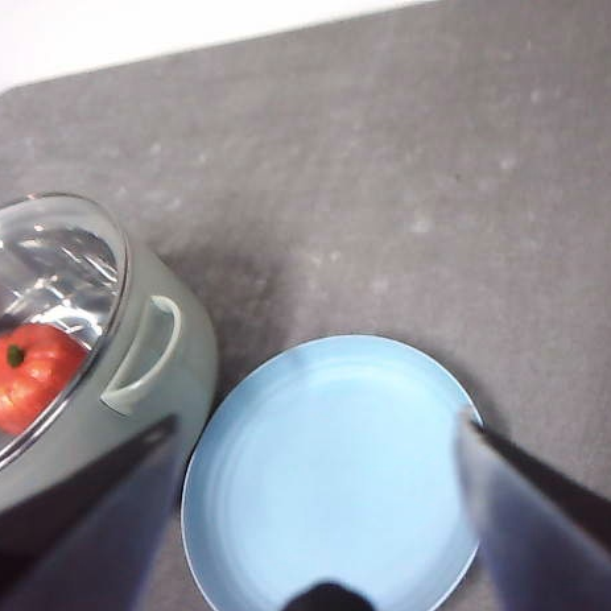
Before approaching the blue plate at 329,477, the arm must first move 0.3 in to the right and 6.7 in down.
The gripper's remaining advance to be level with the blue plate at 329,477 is 8.3 in.
